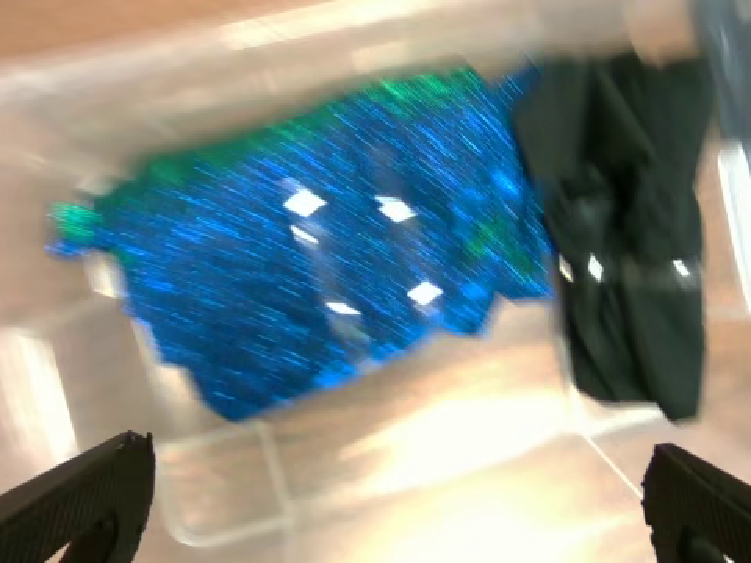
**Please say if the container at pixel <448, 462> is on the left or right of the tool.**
right

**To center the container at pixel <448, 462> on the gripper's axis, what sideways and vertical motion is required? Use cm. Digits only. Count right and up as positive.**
(3.5, -19.1)

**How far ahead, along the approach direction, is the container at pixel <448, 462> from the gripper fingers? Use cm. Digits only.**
18.8

